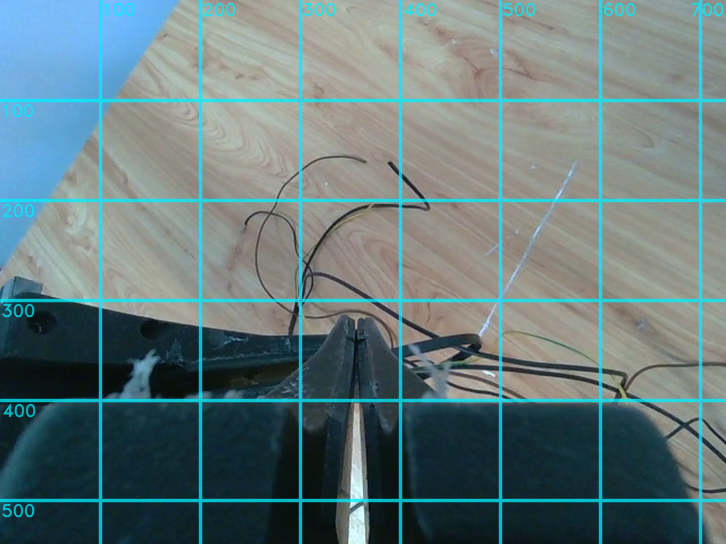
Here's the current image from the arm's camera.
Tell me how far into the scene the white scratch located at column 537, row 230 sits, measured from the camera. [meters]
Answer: 0.334 m
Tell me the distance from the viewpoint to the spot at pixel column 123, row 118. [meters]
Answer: 0.564 m
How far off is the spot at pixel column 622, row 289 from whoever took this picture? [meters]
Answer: 0.303 m
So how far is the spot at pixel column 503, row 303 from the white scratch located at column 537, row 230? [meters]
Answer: 0.061 m
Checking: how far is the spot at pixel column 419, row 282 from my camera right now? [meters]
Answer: 0.362 m
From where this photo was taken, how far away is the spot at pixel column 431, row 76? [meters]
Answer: 0.397 m
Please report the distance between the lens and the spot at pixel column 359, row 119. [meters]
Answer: 0.418 m
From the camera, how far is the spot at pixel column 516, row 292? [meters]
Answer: 0.331 m
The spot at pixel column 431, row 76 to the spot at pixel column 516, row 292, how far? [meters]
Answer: 0.210 m
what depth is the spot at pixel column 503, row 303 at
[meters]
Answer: 0.333 m
